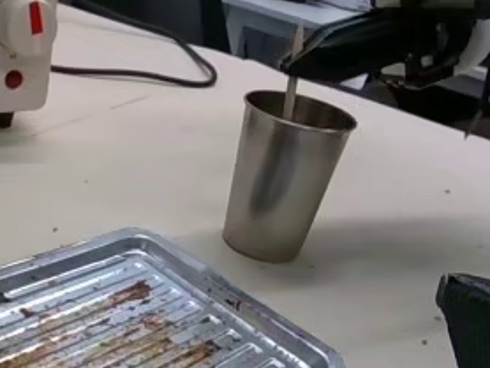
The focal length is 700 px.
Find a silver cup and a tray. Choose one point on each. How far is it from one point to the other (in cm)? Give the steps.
Silver cup: at (286, 159), depth ~ 36.7 cm
Tray: at (110, 349), depth ~ 28.7 cm
Difference across the image ~ 12.4 cm
Depth difference = 36.7 - 28.7 = 8.0 cm
Straight-line distance = sqrt(difference across the image**2 + depth difference**2) = sqrt(12.4**2 + 8.0**2) = 14.8 cm
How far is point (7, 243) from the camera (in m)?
0.353
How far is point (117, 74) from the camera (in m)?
0.661
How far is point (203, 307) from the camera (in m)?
0.329
